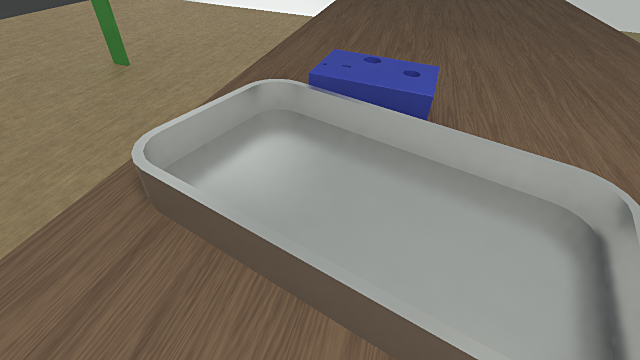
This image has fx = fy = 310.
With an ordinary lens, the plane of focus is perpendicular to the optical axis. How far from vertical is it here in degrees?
40
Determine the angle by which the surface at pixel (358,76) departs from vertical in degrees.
89
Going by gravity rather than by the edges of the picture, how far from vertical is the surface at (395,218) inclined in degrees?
90
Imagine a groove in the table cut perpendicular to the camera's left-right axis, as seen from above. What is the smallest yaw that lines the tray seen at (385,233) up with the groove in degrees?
61
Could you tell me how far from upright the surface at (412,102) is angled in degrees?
0
